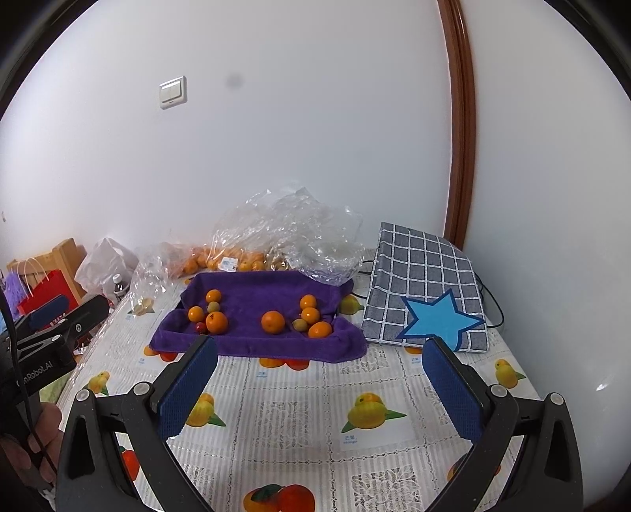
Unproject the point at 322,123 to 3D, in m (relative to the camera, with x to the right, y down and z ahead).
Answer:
(0.005, -0.370, 0.544)

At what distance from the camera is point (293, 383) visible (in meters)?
0.333

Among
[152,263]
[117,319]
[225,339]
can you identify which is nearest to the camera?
[225,339]

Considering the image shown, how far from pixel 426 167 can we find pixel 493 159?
0.206 meters

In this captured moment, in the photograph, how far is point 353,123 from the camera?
0.544m

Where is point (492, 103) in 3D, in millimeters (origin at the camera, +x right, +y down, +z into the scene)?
(424, -406, 378)

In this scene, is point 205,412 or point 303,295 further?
point 303,295

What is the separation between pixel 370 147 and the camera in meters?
0.577

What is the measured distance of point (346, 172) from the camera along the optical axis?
61.2 cm

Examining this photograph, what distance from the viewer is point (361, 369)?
35.1 cm

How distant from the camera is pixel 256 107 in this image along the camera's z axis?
511 millimetres

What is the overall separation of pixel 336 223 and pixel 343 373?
0.999 feet

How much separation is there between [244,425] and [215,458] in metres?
0.066

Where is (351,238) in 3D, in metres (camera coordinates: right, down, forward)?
(0.066, -0.061, 0.502)

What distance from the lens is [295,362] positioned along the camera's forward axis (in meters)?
0.371

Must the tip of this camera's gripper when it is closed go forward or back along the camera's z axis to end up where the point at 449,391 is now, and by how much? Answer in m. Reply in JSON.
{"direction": "back", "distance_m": 0.052}

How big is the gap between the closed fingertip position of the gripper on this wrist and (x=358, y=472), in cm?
22.5

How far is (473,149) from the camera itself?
0.511m

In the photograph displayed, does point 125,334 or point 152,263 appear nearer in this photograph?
point 125,334

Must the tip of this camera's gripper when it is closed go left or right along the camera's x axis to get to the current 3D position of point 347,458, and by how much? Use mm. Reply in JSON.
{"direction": "right", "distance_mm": 32}

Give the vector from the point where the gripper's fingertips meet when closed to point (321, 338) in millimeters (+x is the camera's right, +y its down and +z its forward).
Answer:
(0, 72, 238)

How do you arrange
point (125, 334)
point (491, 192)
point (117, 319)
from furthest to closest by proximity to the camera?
point (491, 192), point (117, 319), point (125, 334)

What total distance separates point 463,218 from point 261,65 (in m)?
0.707

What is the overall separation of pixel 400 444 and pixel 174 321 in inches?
17.30

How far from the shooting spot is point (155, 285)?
50.7 cm

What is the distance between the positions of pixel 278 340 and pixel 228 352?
9.5cm
